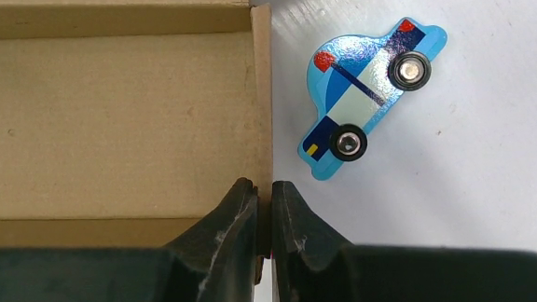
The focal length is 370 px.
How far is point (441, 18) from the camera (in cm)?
16.3
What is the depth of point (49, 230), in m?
0.18
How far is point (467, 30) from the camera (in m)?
0.16
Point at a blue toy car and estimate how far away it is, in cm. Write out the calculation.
Position in the image: (359, 74)
Edge pixels: (298, 150), (413, 20)
Size in the image = √((413 - 298)² + (150 - 20)²) = 174 px
Real size ≈ 7.2 cm
Depth = focal length · real size / size in the image = 370 · 7.2 / 174 = 15.3 cm
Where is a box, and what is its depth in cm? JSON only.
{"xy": [122, 69], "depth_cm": 17.3}
